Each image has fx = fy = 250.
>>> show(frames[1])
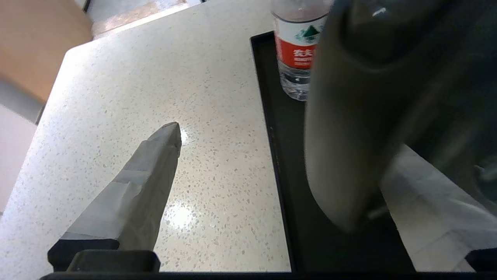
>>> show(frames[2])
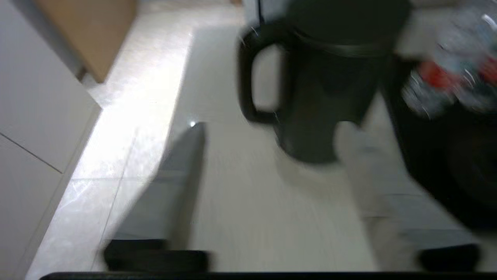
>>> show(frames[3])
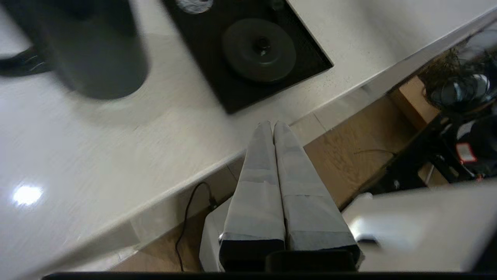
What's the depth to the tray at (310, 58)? 51 cm
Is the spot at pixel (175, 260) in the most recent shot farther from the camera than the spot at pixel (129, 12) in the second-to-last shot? no
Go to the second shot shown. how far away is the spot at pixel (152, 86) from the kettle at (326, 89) 183 cm
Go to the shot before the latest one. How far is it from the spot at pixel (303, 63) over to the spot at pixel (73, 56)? 210 cm
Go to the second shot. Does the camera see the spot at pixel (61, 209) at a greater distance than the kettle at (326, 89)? yes
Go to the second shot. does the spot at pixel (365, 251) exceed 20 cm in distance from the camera yes
